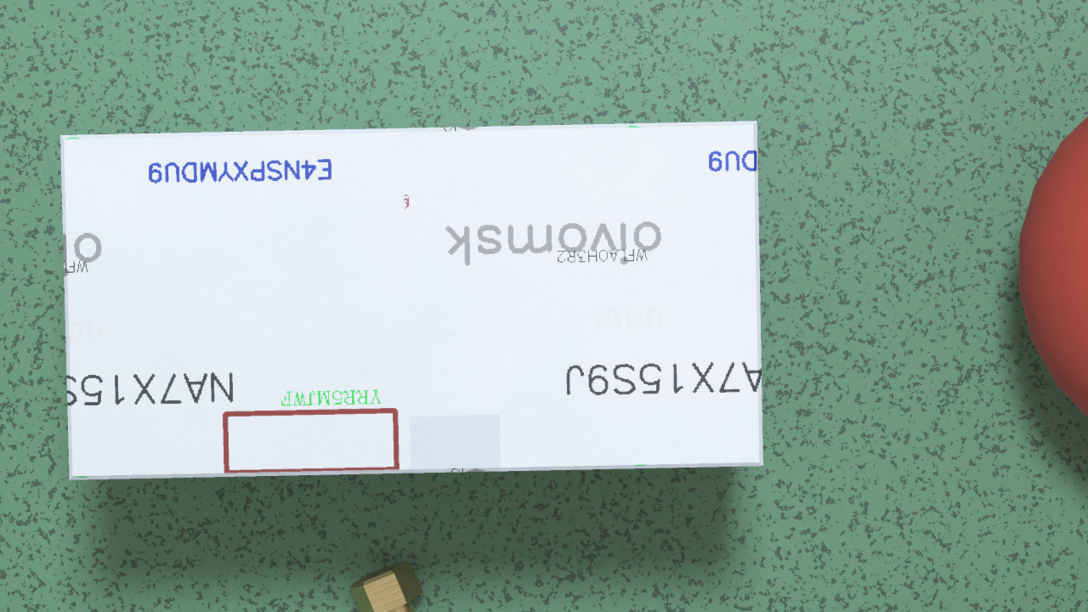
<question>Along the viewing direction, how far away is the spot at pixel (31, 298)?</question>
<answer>60.0 cm or so.</answer>
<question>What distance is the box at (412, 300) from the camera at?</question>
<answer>The depth is 52.1 cm.</answer>
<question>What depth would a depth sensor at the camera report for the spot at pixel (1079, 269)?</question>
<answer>Depth: 53.8 cm.</answer>
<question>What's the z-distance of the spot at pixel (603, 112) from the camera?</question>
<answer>The camera is 59.8 cm from the spot at pixel (603, 112).</answer>
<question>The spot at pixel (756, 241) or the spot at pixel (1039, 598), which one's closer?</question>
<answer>The spot at pixel (756, 241) is nearer the lens.</answer>
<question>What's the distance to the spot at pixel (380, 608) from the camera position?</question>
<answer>About 59.0 cm.</answer>
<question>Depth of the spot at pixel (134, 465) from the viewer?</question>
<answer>Roughly 52.2 cm from the viewpoint.</answer>
